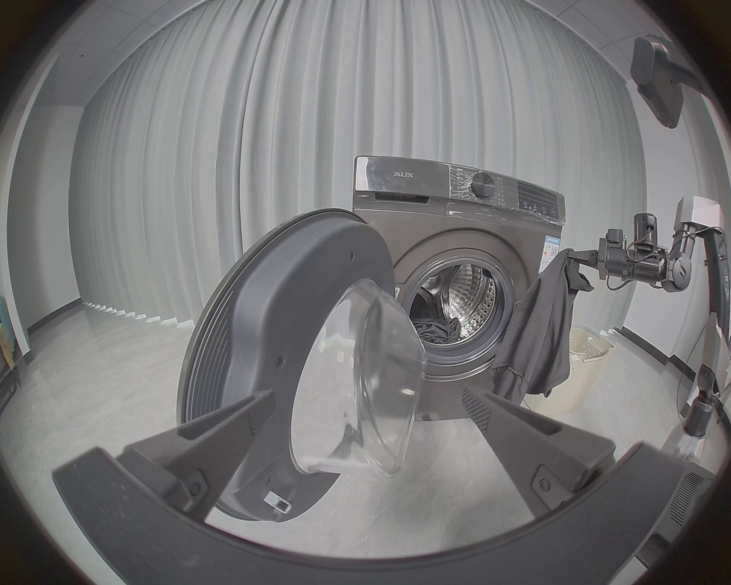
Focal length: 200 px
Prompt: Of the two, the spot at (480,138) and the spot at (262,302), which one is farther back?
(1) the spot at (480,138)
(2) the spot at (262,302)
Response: 1

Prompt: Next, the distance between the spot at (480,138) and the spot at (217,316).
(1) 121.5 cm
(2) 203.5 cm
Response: 1

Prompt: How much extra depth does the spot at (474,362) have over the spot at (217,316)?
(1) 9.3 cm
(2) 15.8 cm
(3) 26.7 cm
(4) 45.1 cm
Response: 4

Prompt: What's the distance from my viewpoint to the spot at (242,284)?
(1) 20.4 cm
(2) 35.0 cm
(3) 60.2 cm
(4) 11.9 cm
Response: 4

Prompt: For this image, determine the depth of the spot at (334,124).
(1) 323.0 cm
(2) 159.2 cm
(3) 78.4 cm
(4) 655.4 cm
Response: 3

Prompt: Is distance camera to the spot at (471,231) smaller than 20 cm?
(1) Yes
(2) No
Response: 2

